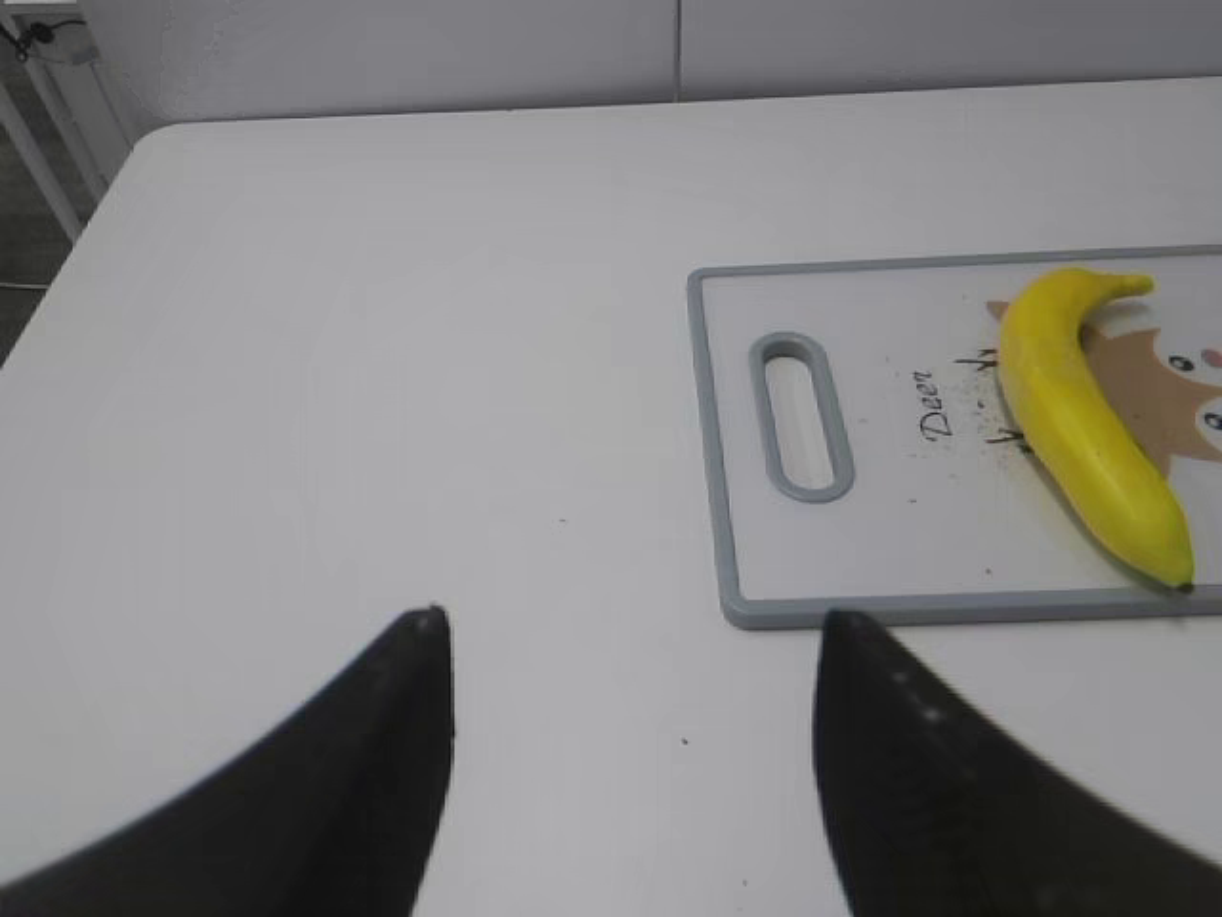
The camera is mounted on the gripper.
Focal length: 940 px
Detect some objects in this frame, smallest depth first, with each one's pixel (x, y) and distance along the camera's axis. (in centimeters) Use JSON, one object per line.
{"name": "white cutting board", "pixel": [938, 520], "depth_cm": 42.0}
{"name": "yellow banana", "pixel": [1049, 386], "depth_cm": 42.5}

